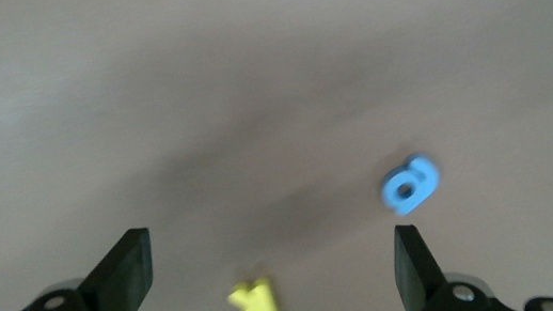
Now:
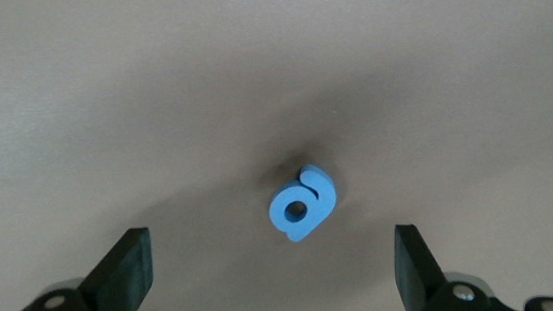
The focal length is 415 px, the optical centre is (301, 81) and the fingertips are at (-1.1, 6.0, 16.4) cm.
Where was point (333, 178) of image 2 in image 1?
[435, 164]
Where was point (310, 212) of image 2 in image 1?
[416, 191]
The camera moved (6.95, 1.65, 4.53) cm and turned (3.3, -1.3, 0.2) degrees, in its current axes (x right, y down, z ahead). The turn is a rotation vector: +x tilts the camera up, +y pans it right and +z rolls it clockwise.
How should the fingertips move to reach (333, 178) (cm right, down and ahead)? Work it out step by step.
Same point in image 1: (435, 164)
Lens distortion: small
Corrected for the turn = (435, 164) rotated by (-3.3, 1.3, -0.2) degrees = (448, 189)
Parallax in x = 448 - 333 = 115 px
Pixels from centre = 448 - 301 = 147 px
Depth = (focal length · move right - pixels from centre · move ahead) / parallax = (415 · 6.95 - 147 · 4.53) / 115 = (2884.25 - 665.91) / 115 = 2218.34 / 115 = 19.3 cm
Right of the camera = (x - centre x) · depth / focal length = (333 - 301) · 19.3 / 415 = 1.5 cm
Down from the camera = (y - centre y) · depth / focal length = (178 - 81) · 19.3 / 415 = 4.5 cm
Offset = (right, down, depth) - fingertips = (1.5, 4.5, 19.3) - (-1.1, 6.0, 16.4) = (2.6, -1.5, 2.9) cm
Between the fingers? no
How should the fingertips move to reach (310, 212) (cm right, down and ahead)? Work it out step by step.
Same point in image 1: (416, 191)
Lens distortion: small
Corrected for the turn = (416, 191) rotated by (-3.3, 1.3, -0.2) degrees = (429, 217)
Parallax in x = 429 - 310 = 119 px
Pixels from centre = 429 - 301 = 128 px
Depth = (focal length · move right - pixels from centre · move ahead) / parallax = (415 · 6.95 - 128 · 4.53) / 119 = (2884.25 - 579.84) / 119 = 2304.41 / 119 = 19.4 cm
Right of the camera = (x - centre x) · depth / focal length = (310 - 301) · 19.4 / 415 = 0.4 cm
Down from the camera = (y - centre y) · depth / focal length = (212 - 81) · 19.4 / 415 = 6.1 cm
Offset = (right, down, depth) - fingertips = (0.4, 6.1, 19.4) - (-1.1, 6.0, 16.4) = (1.5, 0.1, 3.0) cm
Between the fingers? no
